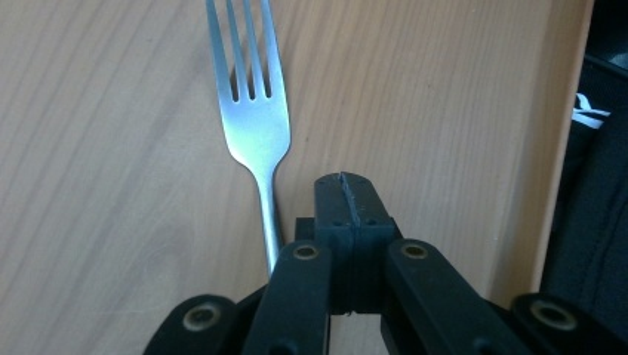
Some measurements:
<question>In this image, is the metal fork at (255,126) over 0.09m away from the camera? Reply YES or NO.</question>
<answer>YES</answer>
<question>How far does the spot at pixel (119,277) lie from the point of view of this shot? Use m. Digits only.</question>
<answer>0.110</answer>
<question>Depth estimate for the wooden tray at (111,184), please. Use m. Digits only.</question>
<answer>0.113</answer>
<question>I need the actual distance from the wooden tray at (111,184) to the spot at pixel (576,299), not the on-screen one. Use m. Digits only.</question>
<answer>0.199</answer>
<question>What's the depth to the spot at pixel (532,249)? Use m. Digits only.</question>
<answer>0.119</answer>
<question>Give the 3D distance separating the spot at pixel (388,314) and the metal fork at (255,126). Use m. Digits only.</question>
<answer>0.078</answer>
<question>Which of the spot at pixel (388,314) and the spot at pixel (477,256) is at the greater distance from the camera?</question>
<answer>spot at pixel (477,256)</answer>
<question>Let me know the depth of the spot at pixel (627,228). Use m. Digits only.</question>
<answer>0.150</answer>
